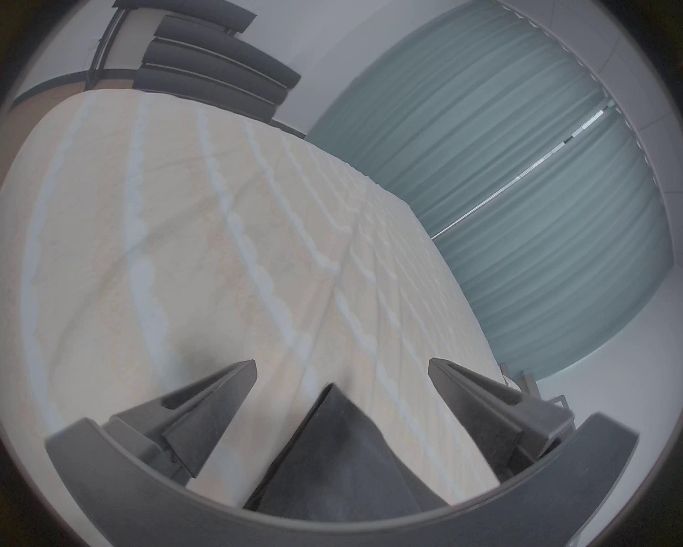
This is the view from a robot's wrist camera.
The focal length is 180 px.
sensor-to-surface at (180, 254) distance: 93 millimeters
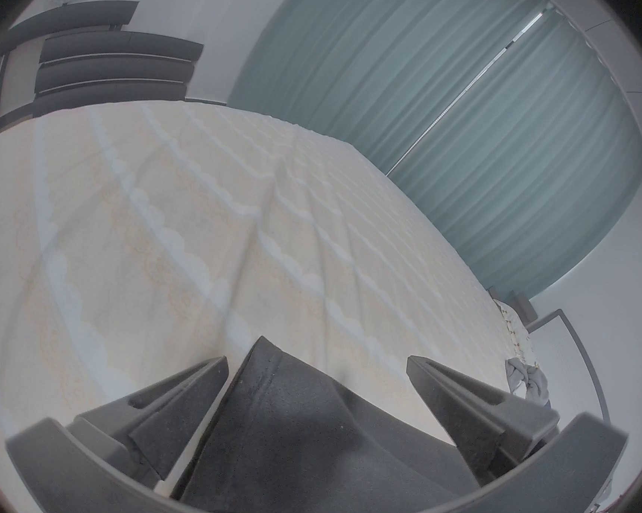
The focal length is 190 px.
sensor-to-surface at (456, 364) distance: 238 millimeters
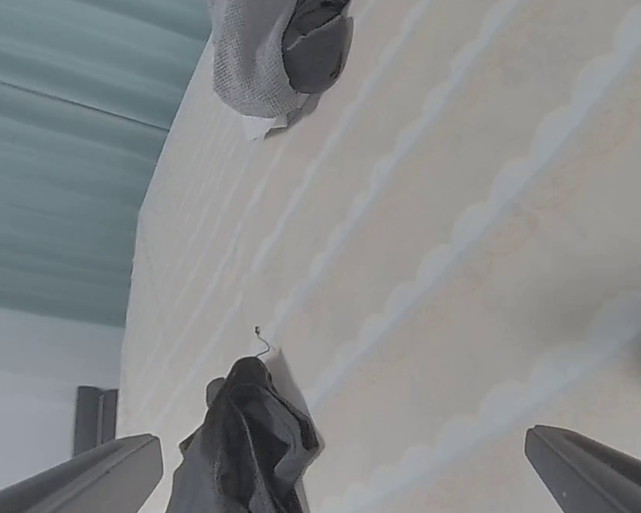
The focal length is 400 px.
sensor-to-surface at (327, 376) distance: 258 millimeters
